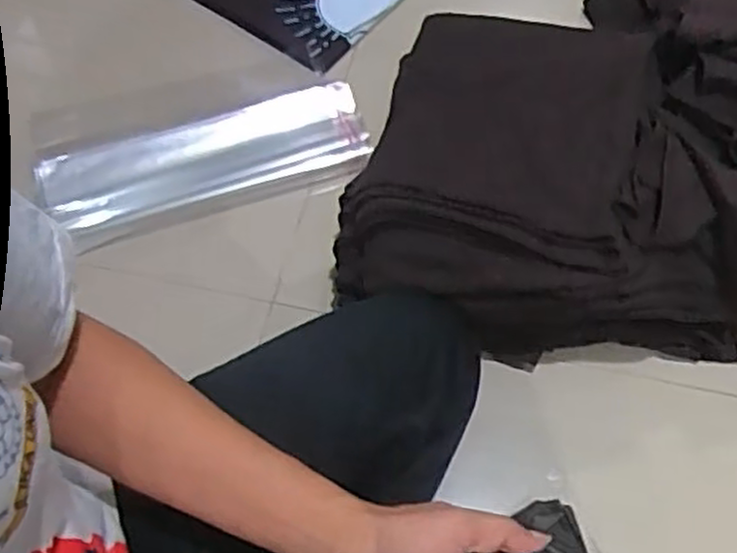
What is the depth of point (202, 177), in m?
0.88
